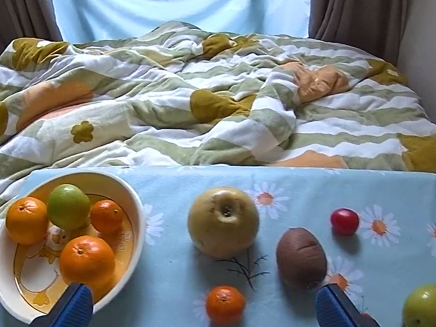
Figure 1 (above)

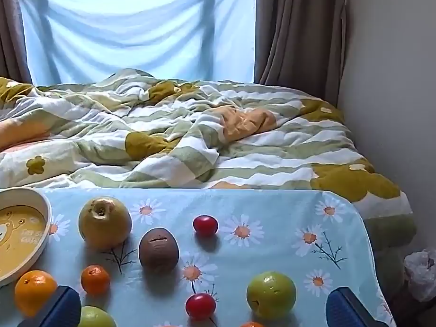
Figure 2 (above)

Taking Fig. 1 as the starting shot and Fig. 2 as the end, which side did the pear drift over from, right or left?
right
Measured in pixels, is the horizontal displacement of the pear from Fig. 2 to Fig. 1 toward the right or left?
right
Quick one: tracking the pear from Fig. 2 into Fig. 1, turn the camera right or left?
right
